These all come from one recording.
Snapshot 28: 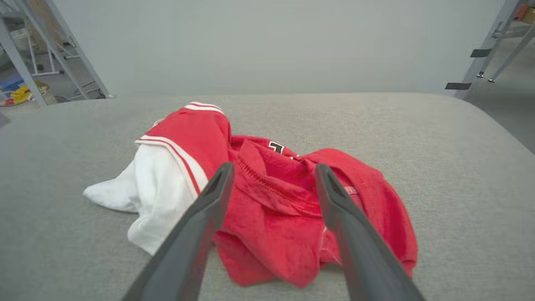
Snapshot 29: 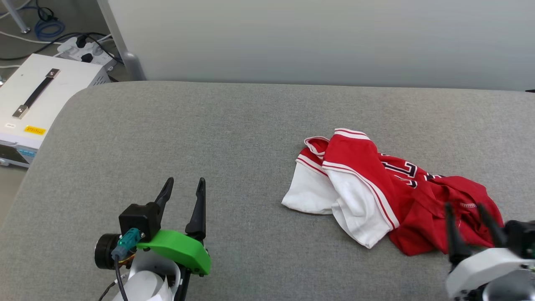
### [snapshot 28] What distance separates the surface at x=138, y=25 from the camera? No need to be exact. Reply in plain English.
The distance from the camera to the surface at x=138, y=25 is 56 centimetres.

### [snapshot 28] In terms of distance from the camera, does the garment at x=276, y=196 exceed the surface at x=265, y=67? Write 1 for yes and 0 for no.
0

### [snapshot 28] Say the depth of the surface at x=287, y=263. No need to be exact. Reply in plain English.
In camera coordinates, the surface at x=287, y=263 has a depth of 15 centimetres.

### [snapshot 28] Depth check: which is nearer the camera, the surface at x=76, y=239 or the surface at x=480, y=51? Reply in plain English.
Looking at the surface at x=76, y=239 and the surface at x=480, y=51, the camera sits closer to the surface at x=76, y=239.

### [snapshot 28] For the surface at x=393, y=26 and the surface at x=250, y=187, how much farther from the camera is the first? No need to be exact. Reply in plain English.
The depth of the surface at x=393, y=26 exceeds that of the surface at x=250, y=187 by 31 centimetres.

